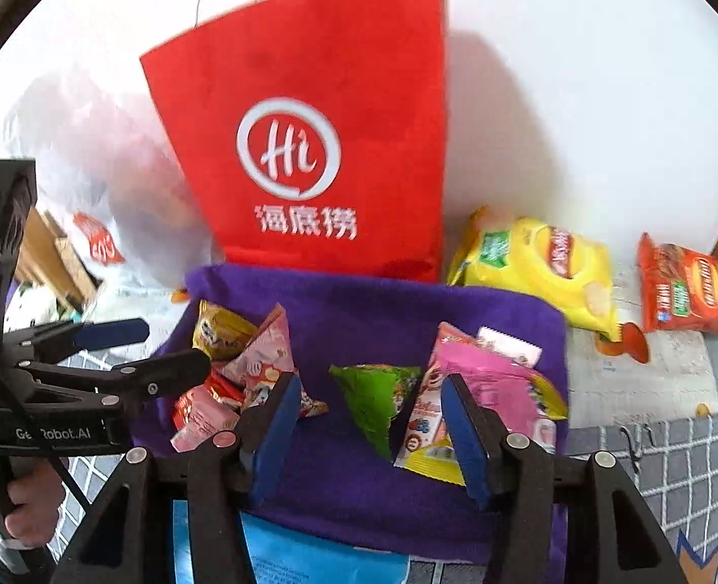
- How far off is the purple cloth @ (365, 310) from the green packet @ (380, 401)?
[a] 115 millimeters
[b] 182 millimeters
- [a]
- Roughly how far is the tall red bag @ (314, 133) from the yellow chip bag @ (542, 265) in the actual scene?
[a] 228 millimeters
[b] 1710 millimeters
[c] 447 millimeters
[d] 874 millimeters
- [a]
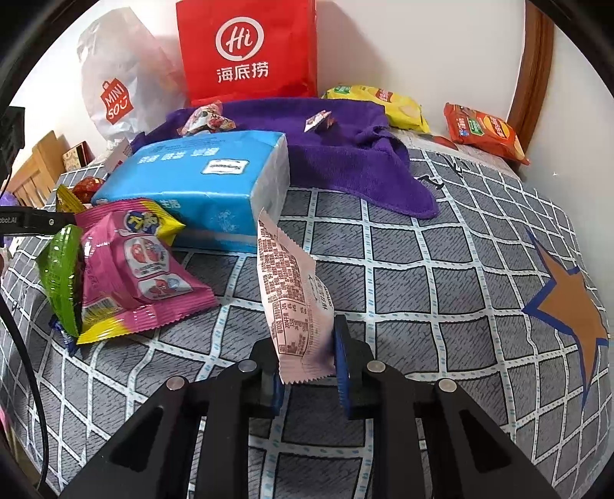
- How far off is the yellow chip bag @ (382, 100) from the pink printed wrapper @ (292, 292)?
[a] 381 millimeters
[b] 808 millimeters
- [a]
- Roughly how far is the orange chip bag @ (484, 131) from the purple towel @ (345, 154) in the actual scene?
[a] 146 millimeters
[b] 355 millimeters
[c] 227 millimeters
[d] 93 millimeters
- [b]
